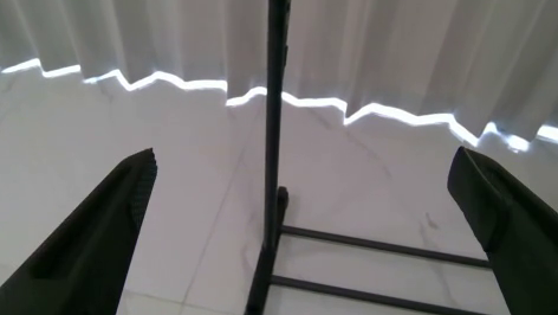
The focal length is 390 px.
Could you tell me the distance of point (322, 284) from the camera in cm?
84.1

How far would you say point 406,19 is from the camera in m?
1.17

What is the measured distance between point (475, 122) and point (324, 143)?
1.671 feet

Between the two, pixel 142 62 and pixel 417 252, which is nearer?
pixel 417 252

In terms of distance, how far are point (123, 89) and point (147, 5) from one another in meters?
0.31

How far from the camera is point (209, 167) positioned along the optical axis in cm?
112.2

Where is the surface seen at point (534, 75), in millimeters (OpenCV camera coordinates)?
(774, -248, 1164)

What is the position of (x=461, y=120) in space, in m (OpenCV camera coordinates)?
(0.621, -0.125, 1.304)

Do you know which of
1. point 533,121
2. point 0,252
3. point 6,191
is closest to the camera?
point 0,252

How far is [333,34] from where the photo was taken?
1228 millimetres

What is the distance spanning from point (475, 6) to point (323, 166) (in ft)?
2.06

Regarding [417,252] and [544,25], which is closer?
[417,252]

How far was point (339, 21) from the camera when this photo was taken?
1.20 metres

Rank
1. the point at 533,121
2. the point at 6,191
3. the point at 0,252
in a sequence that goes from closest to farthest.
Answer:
the point at 0,252 → the point at 6,191 → the point at 533,121

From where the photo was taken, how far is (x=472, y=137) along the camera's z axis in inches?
50.35

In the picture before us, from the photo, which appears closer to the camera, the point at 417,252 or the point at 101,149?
the point at 417,252

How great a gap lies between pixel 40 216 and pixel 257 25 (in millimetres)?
852

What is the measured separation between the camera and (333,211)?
1.01m

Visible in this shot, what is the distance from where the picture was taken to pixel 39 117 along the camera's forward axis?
125.2 cm

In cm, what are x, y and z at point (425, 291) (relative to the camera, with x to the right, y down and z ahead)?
(32.8, 30.2, 84.6)

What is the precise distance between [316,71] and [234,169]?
0.47 metres

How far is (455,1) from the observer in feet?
3.58

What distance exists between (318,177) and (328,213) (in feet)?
0.46
